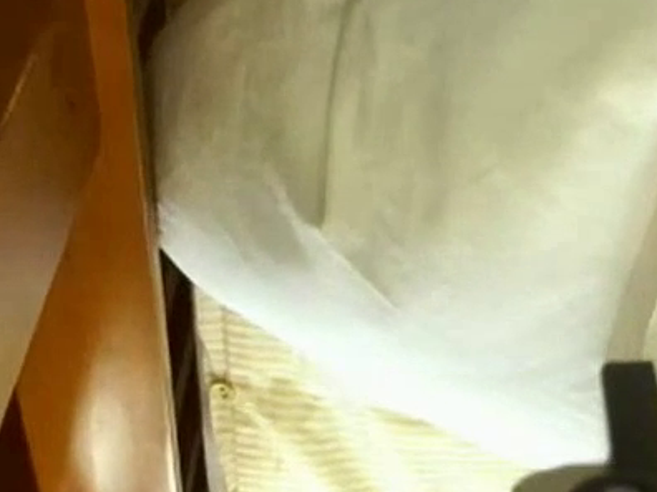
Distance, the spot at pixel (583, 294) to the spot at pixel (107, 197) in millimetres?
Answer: 190 millimeters
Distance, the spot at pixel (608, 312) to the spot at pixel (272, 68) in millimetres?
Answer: 139 millimeters
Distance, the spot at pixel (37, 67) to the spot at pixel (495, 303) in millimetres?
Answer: 155 millimeters
